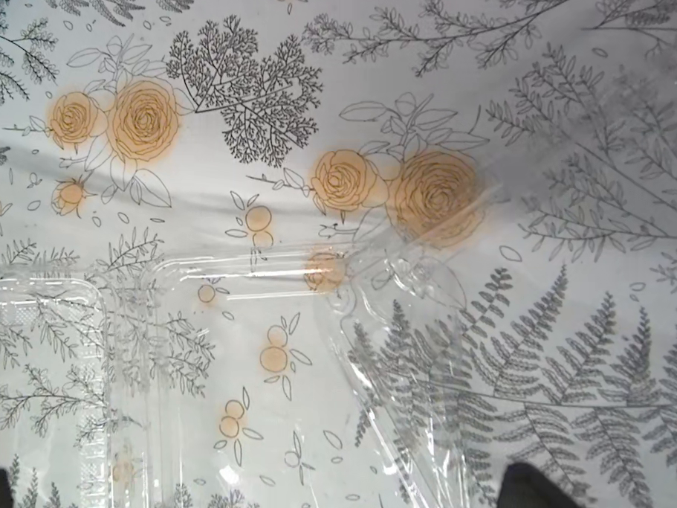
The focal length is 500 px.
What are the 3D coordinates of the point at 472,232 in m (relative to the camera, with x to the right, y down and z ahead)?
(0.055, -0.010, 0.227)

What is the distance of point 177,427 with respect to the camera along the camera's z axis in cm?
23.9

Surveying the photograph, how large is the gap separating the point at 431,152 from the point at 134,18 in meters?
0.162

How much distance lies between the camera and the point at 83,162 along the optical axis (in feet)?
0.793

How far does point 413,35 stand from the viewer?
0.745 feet

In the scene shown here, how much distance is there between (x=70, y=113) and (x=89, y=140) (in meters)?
0.019

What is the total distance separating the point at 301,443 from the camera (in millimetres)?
234

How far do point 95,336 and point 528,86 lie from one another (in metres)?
0.229

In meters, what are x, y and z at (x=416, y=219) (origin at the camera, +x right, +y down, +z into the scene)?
(0.032, -0.015, 0.228)

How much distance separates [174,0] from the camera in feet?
0.776

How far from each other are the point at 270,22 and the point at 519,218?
0.139 meters

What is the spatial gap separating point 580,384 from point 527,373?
1.9 centimetres

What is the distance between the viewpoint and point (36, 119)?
244mm

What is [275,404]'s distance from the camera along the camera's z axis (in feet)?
0.770

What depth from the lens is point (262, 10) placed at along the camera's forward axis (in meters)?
0.233

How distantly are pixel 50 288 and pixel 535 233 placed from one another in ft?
0.765

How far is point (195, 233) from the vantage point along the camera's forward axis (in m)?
0.237

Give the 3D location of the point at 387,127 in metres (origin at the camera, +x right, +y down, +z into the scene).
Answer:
(0.021, -0.054, 0.229)
